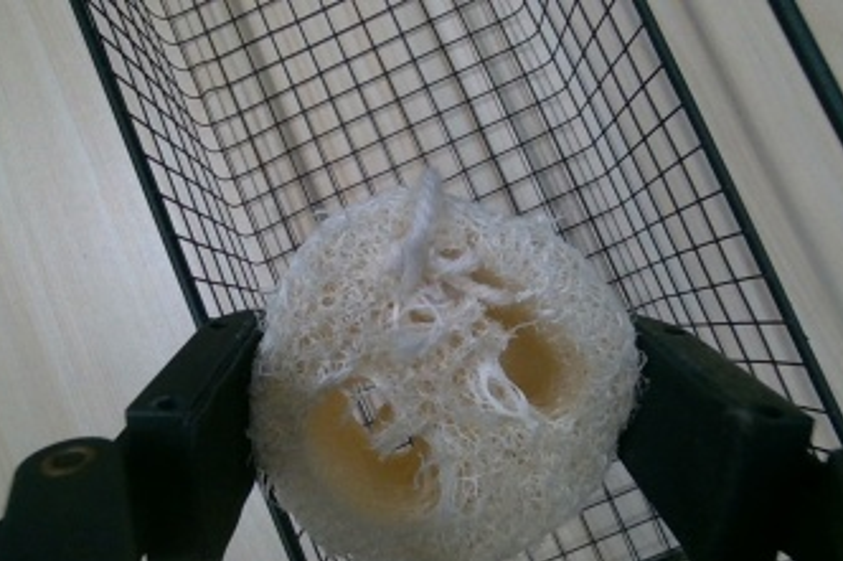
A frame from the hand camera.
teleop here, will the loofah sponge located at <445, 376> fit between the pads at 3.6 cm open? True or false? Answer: false
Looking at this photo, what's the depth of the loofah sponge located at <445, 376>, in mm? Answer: That's 73 mm.
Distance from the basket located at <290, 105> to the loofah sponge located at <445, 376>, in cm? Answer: Just about 19.3 cm.
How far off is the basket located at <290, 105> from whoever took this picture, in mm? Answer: Around 234 mm.
